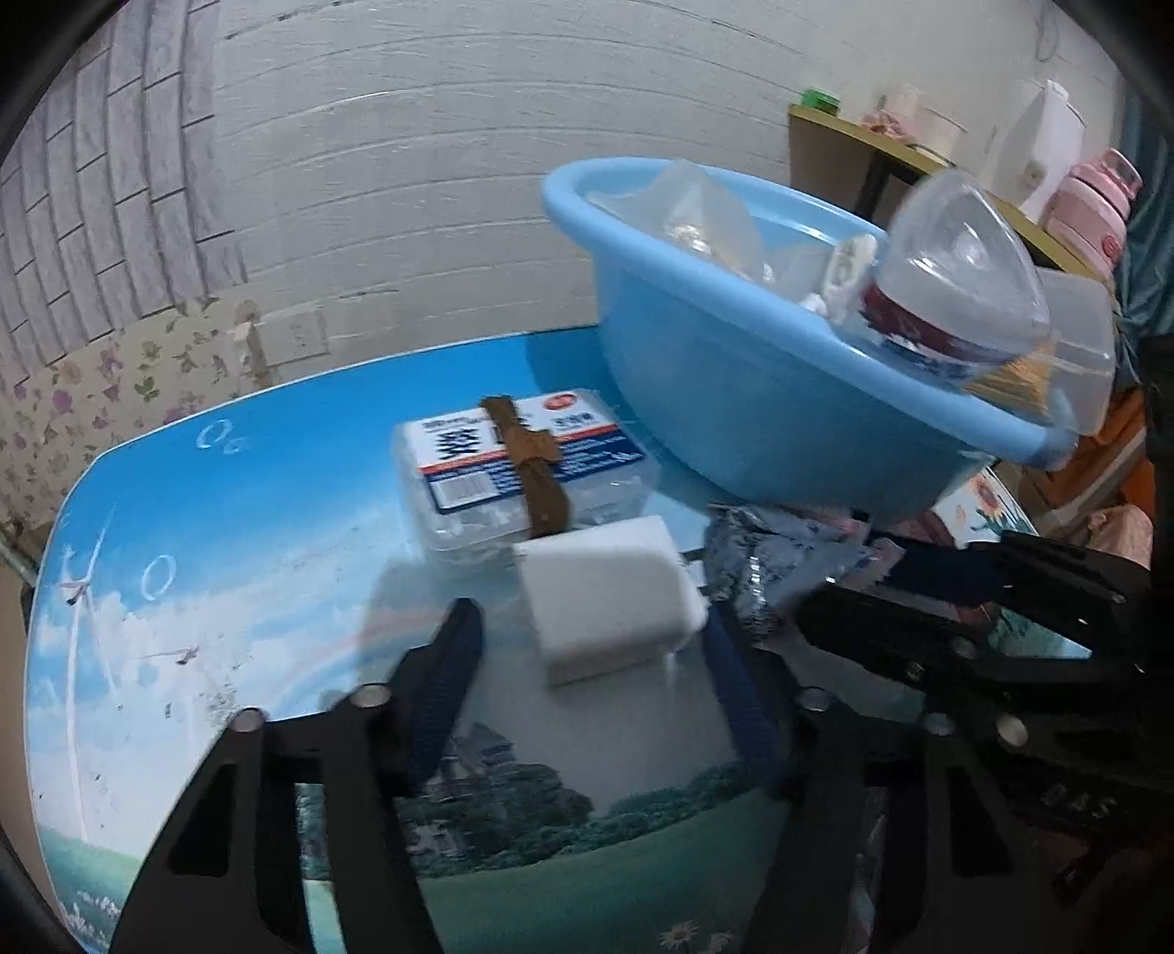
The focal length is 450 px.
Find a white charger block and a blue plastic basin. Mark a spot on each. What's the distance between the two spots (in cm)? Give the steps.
White charger block: at (613, 597), depth ≈ 11.4 cm
Blue plastic basin: at (743, 382), depth ≈ 11.5 cm
Difference across the image ≈ 6.7 cm
Depth difference = 11.5 − 11.4 = 0.1 cm
Total distance = √(difference across the image² + depth difference²) = √(6.7² + 0.1²) = 6.7 cm
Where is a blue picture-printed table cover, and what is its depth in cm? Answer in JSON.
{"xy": [234, 558], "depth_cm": 13.0}
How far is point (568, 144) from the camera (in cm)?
51.2
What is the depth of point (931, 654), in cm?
7.6
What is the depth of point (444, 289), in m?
0.64
